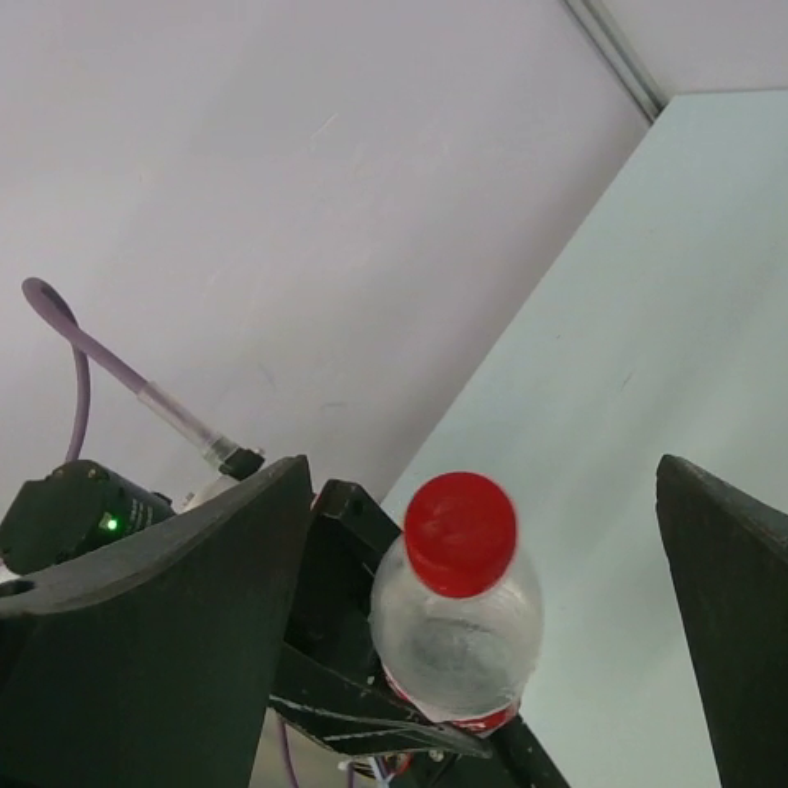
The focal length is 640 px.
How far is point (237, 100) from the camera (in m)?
0.69
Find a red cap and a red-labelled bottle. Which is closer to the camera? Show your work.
Red cap: at (458, 524), depth ≈ 17.2 cm
Red-labelled bottle: at (444, 619), depth ≈ 23.0 cm
Comparison: 17.2 < 23.0
Answer: red cap
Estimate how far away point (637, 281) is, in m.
0.75
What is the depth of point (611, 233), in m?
0.83
